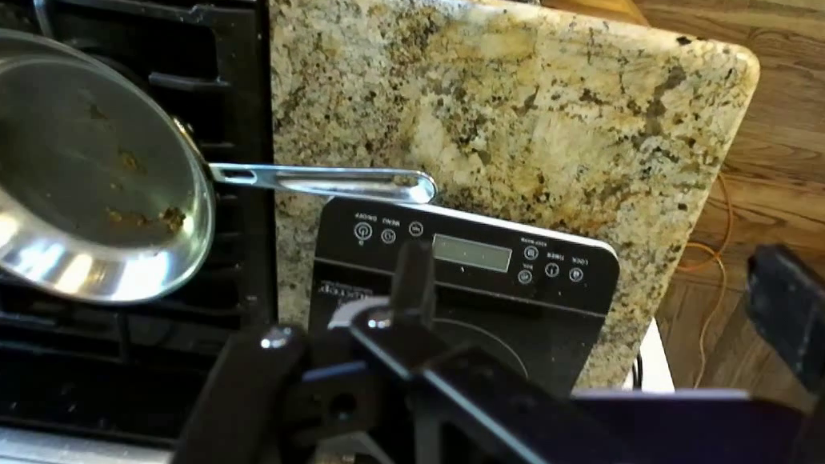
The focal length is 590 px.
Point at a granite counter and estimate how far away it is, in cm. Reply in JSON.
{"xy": [513, 88], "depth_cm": 52.4}
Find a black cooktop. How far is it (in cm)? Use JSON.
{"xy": [466, 272], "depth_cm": 57.4}
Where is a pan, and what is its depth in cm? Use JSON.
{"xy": [89, 168], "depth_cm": 55.0}
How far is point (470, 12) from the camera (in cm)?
49.0
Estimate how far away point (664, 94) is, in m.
0.521
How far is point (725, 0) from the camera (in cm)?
133.9
